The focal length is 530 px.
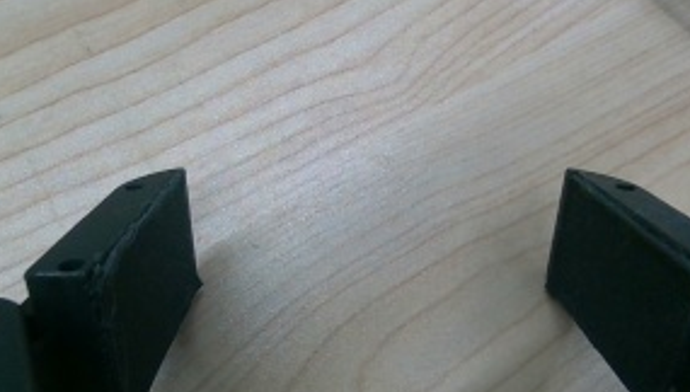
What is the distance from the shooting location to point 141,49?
13.3 centimetres

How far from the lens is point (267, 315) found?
103 millimetres

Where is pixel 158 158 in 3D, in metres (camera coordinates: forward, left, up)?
(0.119, 0.042, 0.008)

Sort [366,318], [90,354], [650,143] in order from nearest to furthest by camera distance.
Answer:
[90,354], [366,318], [650,143]

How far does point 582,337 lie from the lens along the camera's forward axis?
0.337 ft

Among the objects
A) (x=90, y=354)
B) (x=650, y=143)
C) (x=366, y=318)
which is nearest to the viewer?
(x=90, y=354)

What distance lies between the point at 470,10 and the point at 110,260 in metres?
0.112

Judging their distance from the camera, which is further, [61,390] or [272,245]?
[272,245]

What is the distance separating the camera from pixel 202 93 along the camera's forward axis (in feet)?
0.417

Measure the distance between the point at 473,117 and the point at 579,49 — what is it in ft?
0.121

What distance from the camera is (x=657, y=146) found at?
0.124 metres

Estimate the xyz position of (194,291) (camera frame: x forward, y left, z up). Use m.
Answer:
(0.104, 0.030, -0.019)

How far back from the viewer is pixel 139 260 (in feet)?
0.255

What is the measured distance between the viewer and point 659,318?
0.069m

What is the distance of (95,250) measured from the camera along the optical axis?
0.071 meters

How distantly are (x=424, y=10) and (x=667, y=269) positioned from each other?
9.6 centimetres

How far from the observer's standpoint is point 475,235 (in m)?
0.112

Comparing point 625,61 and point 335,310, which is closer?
point 335,310

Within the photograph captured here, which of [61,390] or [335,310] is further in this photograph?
[335,310]

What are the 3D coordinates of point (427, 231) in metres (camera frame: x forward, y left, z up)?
(0.113, -0.018, -0.008)

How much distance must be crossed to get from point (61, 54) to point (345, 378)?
0.104m

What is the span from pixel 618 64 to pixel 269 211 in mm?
96

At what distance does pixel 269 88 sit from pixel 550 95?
68 mm
